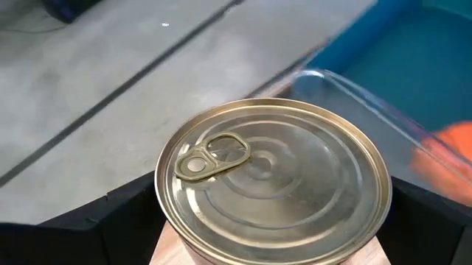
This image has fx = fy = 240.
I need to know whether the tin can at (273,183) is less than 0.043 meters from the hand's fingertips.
Yes.
